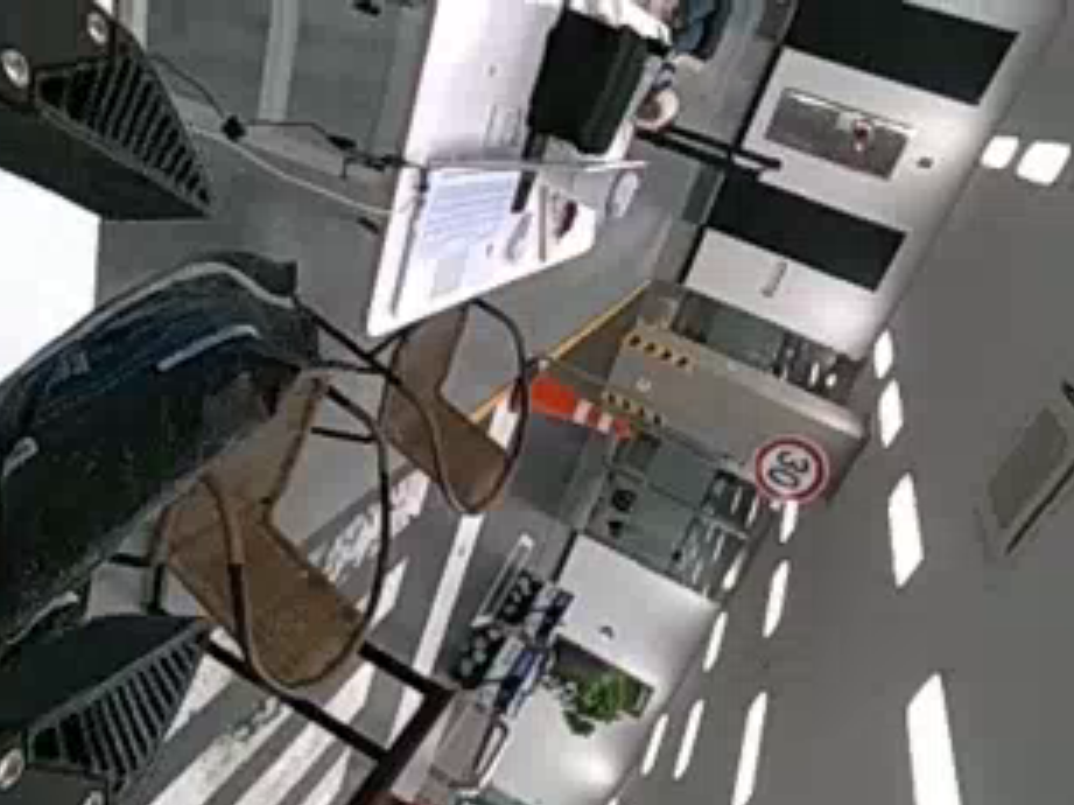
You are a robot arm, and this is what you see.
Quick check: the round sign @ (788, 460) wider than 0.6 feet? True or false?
True.
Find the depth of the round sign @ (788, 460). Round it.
16 feet.
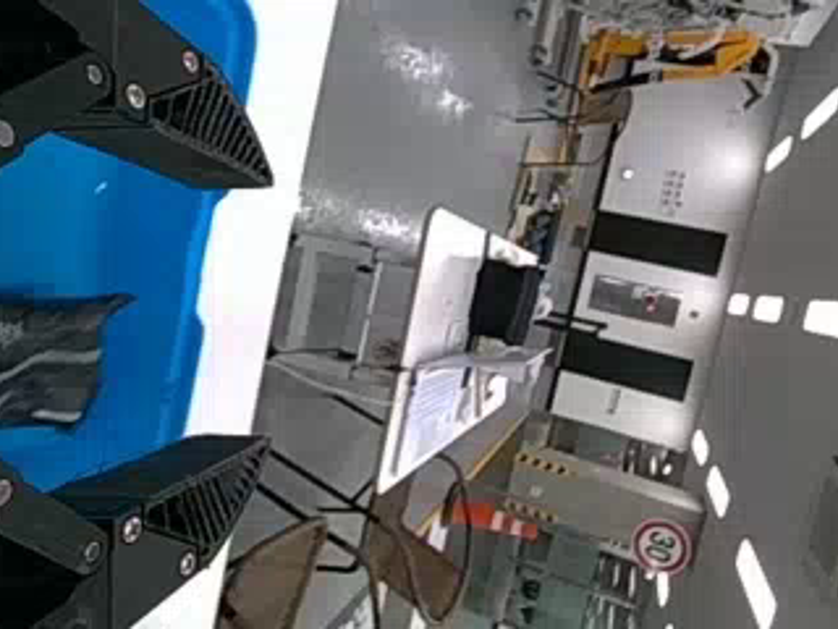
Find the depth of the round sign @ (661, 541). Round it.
16 feet.
